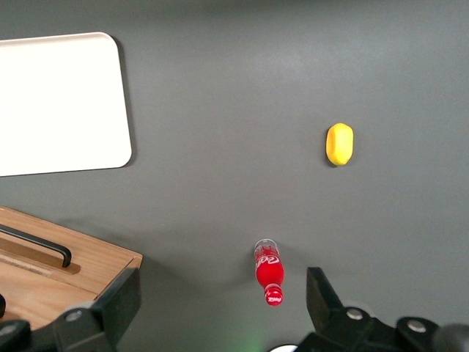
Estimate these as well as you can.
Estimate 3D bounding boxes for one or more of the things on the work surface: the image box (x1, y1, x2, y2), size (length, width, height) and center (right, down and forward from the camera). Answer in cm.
red soda bottle: [254, 239, 284, 307], [4.9, 3.2, 19.1], [6.4, 16.6, 52.5] cm
yellow lemon: [326, 122, 353, 166], [8.1, 5.0, 3.3], [21.1, -6.5, 56.7] cm

